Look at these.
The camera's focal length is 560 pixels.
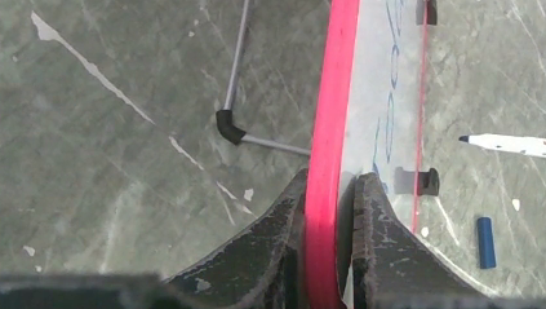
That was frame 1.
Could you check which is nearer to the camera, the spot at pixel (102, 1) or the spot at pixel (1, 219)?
the spot at pixel (1, 219)
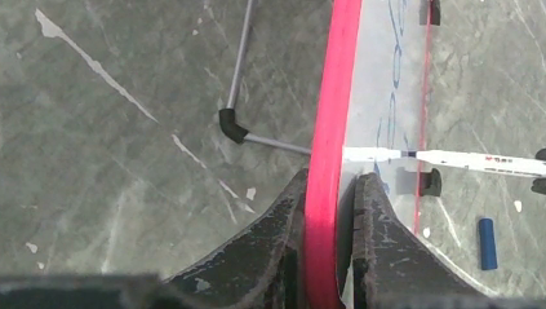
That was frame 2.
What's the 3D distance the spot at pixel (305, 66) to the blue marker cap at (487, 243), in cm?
20.2 centimeters
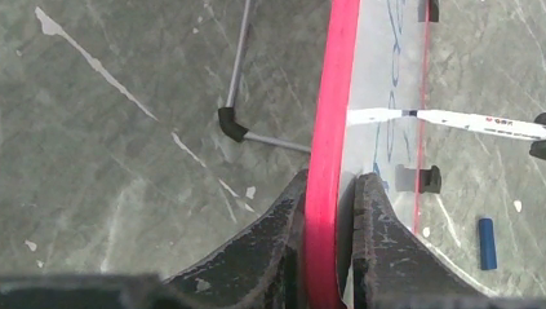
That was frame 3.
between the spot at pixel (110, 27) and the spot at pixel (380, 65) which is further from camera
the spot at pixel (110, 27)
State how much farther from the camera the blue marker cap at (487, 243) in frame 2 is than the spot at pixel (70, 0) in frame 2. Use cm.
5.6 centimeters
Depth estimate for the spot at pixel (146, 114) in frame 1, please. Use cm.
36.9 centimeters
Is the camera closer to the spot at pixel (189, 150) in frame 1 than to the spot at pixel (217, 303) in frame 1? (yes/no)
no
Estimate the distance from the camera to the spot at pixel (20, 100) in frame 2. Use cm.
34.3 centimeters
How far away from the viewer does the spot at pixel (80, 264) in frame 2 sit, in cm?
32.7 centimeters
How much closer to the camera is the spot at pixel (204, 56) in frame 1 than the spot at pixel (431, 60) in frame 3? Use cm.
8.2 centimeters
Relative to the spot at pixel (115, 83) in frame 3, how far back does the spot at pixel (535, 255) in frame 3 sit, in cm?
8.8 centimeters
